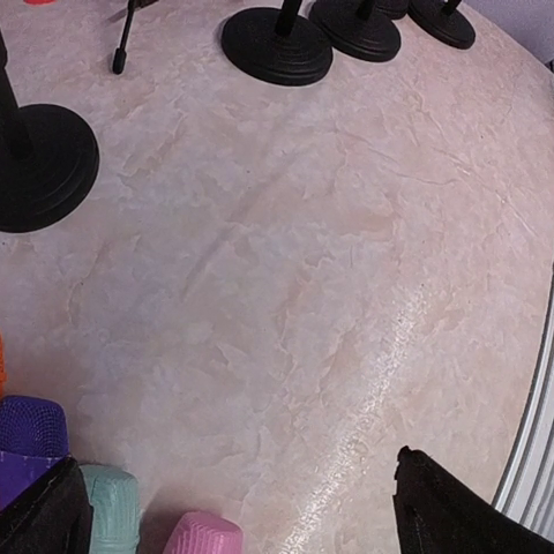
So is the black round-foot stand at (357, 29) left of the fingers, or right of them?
right
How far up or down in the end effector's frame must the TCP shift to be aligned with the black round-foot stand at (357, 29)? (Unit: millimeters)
Move 166 mm up.
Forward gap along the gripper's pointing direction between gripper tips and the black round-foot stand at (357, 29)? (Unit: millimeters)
Close to 396 mm.
